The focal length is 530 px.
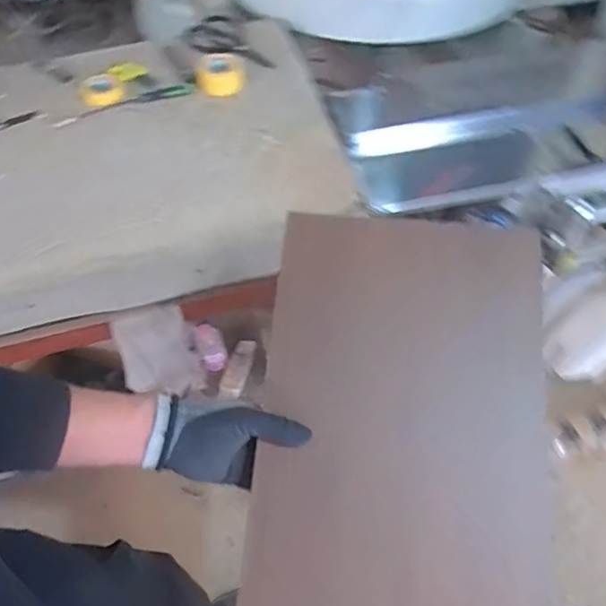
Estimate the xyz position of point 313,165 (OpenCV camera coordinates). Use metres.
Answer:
(0.014, -0.196, 0.766)

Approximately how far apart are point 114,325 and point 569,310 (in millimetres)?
953

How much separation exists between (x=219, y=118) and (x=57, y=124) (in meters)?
0.264

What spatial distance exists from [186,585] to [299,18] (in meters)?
1.198

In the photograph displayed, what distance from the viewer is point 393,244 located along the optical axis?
0.593 metres

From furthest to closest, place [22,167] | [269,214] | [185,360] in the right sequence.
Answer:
[185,360] > [22,167] > [269,214]

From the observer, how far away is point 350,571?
495 mm

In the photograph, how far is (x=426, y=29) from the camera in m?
0.997

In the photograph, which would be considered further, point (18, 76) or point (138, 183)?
point (18, 76)

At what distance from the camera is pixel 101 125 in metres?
0.855

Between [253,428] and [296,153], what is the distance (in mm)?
434

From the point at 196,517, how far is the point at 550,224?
1.202 meters

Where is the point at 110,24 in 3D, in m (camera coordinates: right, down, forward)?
(-0.786, -1.135, 2.186)

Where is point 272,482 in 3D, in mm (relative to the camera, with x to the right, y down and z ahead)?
(-30, 179, 528)

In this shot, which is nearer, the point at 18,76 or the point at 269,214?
the point at 269,214

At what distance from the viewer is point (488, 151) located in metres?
0.889

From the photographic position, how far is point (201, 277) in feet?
2.442

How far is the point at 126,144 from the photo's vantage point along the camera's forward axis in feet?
2.747

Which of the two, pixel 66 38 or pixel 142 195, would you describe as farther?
pixel 66 38

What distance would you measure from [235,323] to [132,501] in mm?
610

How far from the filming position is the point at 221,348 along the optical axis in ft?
4.035

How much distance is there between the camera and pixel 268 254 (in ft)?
2.586

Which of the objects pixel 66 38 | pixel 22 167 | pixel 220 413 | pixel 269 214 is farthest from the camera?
pixel 66 38
